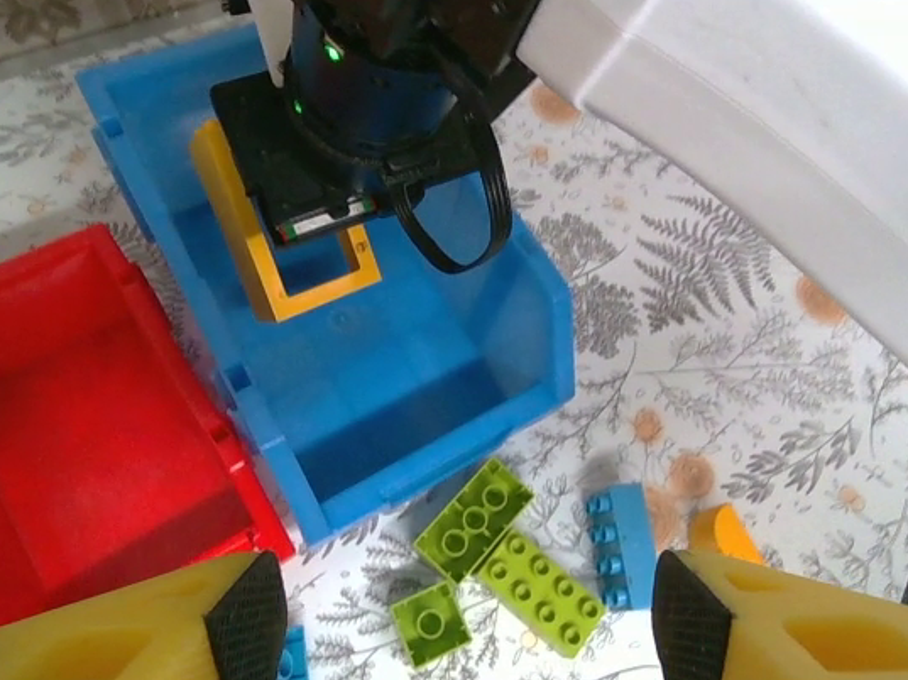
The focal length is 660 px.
Horizontal move in the image needed to bring the red bin at x=63, y=442 to the blue bin at x=494, y=378: right.
To reach the red bin at x=63, y=442, the blue brick at x=614, y=538 would have to move horizontally in the image, toward the left.
Vertical direction of the blue brick at x=614, y=538 from the blue bin at x=494, y=378 in the frame: down
